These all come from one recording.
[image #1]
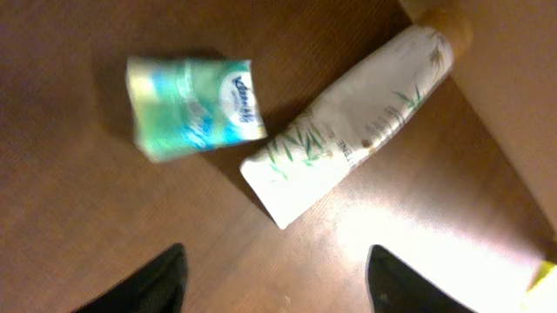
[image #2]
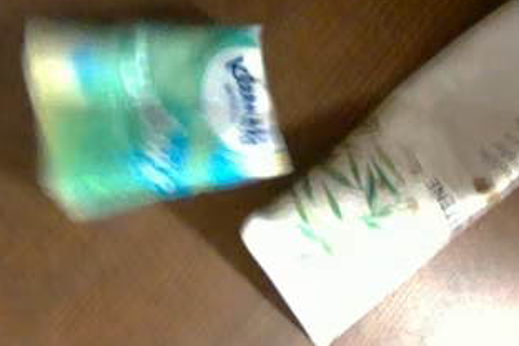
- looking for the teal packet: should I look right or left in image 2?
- left
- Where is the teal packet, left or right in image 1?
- left
